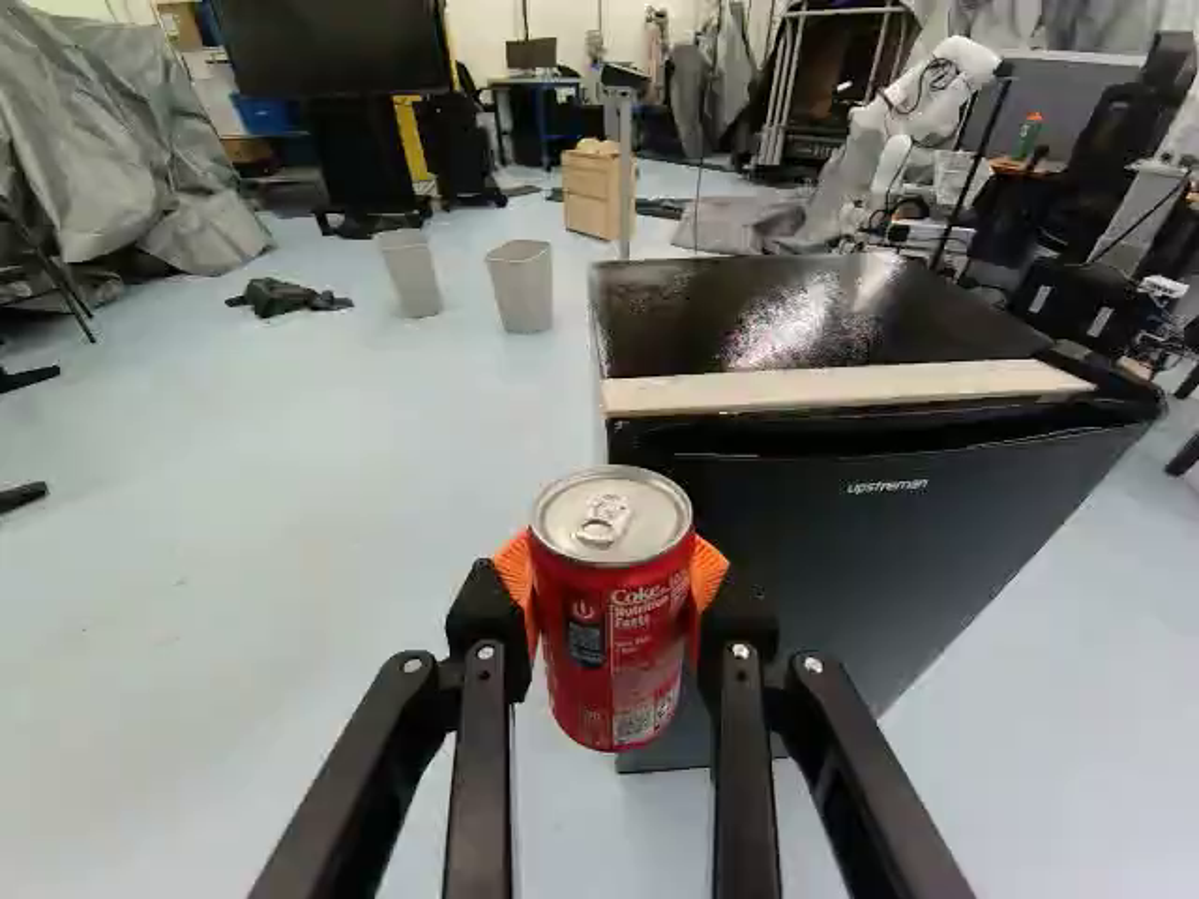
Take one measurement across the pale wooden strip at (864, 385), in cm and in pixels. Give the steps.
Physical size ≈ 42.6 cm
Opposite edges: (604, 397), (1076, 376)
Size in pixels = √((1076 − 604)² + (397 − 376)²) = 472 px
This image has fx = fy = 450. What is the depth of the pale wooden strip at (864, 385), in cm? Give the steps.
Distance = focal length × physical size / size in pixels = 450 × 42.6 / 472 = 40.6 cm
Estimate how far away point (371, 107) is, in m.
3.17
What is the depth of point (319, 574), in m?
1.16
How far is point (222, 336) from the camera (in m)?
2.27
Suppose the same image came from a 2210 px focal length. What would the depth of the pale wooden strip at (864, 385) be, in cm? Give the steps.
Distance = focal length × physical size / size in pixels = 2210 × 42.6 / 472 = 199.5 cm
